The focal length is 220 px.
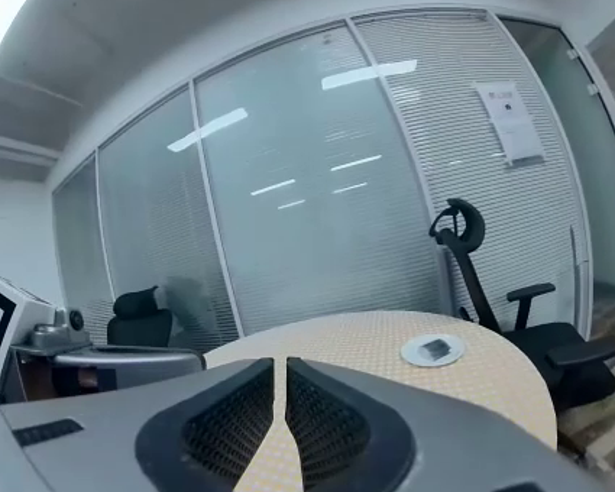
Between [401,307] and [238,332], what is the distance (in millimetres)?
887

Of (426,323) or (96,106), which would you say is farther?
(96,106)

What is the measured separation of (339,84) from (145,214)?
1449 millimetres

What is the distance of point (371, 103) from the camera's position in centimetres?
103.0

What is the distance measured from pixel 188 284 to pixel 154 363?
4.137ft

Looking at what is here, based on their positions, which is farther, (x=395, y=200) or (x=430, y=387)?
(x=395, y=200)

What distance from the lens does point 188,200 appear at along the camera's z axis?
3.885ft

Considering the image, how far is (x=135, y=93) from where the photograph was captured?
1.23 m

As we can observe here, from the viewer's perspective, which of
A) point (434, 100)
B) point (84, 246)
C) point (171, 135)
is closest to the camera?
point (434, 100)

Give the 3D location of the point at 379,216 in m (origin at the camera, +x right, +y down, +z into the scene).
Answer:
(0.350, -0.143, 1.043)

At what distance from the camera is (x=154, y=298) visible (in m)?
1.00

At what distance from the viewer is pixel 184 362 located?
126 millimetres

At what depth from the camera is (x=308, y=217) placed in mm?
1088

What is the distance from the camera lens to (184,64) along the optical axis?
116.6 centimetres

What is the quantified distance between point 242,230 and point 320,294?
531 mm

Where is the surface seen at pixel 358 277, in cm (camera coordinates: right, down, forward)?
(24.9, 15.1, 106.3)

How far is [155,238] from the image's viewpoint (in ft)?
4.03

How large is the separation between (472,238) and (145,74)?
2.31 meters

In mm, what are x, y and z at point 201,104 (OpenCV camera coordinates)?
(-648, -911, 1159)

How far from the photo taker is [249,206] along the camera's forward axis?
44.45 inches

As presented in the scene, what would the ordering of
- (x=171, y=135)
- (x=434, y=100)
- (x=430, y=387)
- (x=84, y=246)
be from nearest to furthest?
(x=430, y=387) → (x=434, y=100) → (x=171, y=135) → (x=84, y=246)

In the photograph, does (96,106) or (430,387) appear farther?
(96,106)

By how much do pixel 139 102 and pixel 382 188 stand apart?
1.85 m
